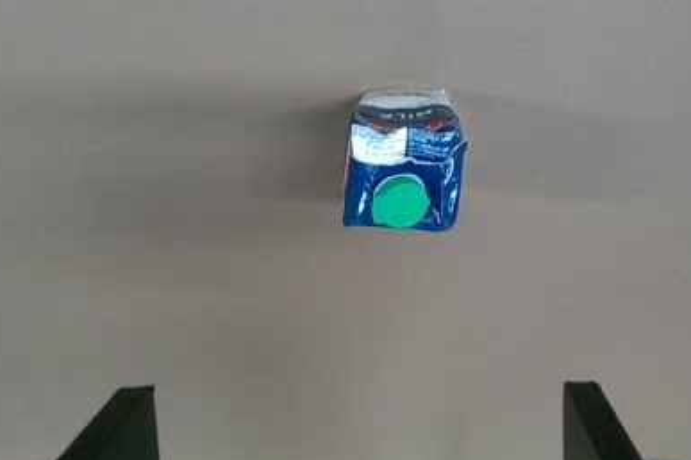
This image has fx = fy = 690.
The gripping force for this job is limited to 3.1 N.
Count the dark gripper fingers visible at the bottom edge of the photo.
Two gripper fingers.

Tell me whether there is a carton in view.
Yes, there is a carton in view.

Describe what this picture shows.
A blue and white carton with a round green cap sits on a plain greyish surface, with two dark gripper fingers at the bottom of the view.

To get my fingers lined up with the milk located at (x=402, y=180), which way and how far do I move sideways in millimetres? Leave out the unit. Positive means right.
11

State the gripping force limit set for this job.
The gripping force limit is 3.1 N.

